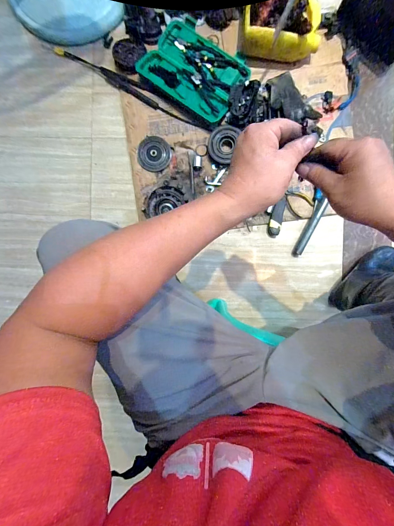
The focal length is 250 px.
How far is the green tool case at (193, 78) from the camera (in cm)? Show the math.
Opposite edges: (144, 54), (225, 116)
Real span ≈ 30.8 cm
Span in the image = √((225 - 144)² + (116 - 54)²) = 102 px
Depth = focal length × real span / span in the image = 250 × 30.8 / 102 = 75.5 cm
